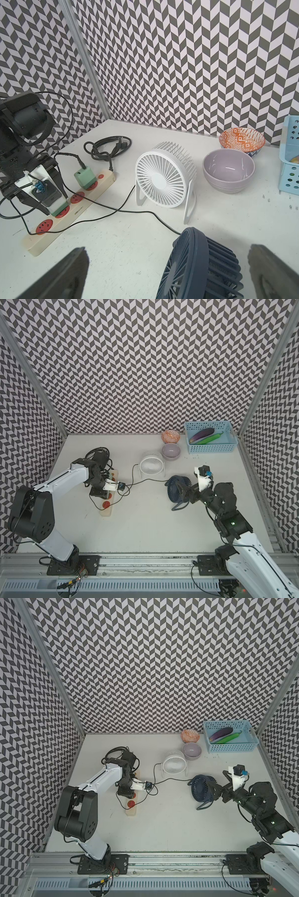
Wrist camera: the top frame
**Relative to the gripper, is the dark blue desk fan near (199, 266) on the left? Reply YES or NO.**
NO.

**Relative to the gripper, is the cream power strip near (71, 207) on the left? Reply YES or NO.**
YES.

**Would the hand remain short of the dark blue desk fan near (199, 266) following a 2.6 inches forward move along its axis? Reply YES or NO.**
NO.

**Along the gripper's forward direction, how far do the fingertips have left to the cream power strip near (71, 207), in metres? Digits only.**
0.254

